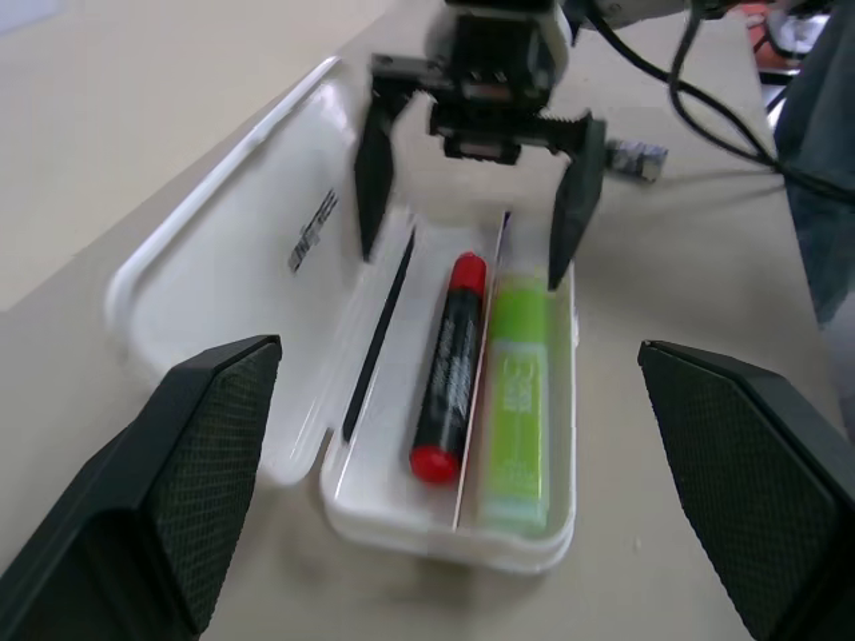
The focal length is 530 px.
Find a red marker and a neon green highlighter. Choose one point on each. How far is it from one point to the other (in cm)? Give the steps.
Red marker: at (450, 367), depth ≈ 21.9 cm
Neon green highlighter: at (517, 402), depth ≈ 21.0 cm
Difference across the image ≈ 2.9 cm
Depth difference = 21.9 − 21.0 = 0.9 cm
Straight-line distance = √(difference across the image² + depth difference²) = √(2.9² + 0.9²) = 3.0 cm
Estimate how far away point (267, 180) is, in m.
0.192
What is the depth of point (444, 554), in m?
0.180
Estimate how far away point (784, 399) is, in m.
0.070
